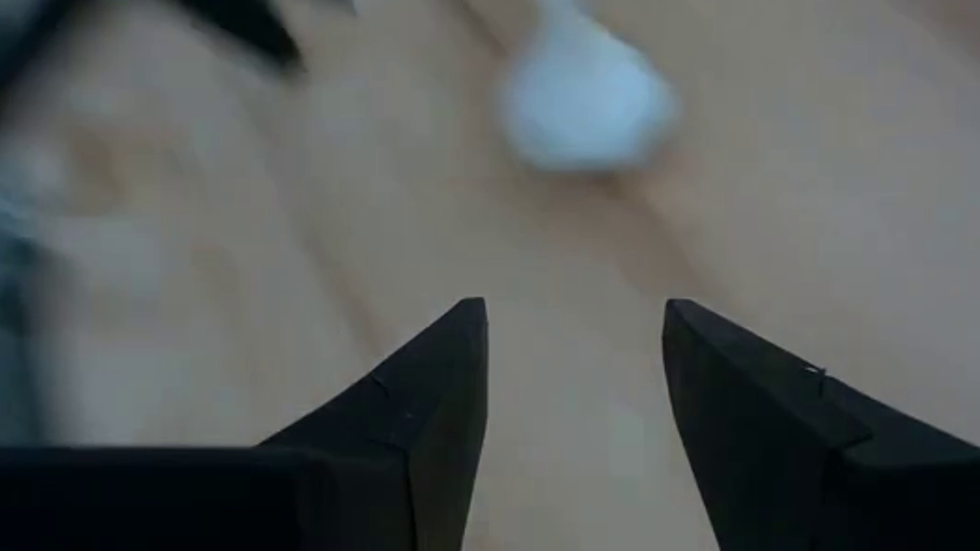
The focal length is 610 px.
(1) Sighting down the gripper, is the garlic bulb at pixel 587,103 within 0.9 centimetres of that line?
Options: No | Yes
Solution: No
